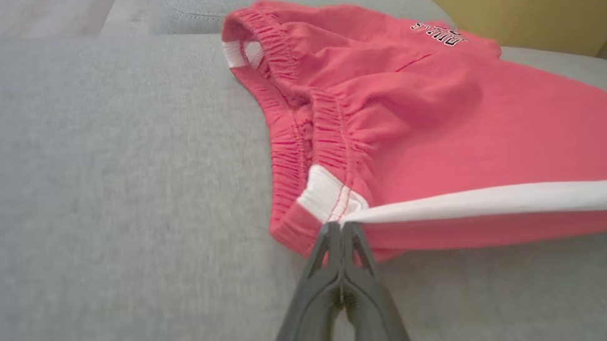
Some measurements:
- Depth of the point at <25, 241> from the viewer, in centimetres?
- 13.2 centimetres
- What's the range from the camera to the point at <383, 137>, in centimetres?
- 16.4 centimetres
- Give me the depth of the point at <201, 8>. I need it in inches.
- 19.0 inches
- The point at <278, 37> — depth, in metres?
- 0.203 metres
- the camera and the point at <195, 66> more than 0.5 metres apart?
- nope
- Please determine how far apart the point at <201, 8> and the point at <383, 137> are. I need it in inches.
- 16.8 inches
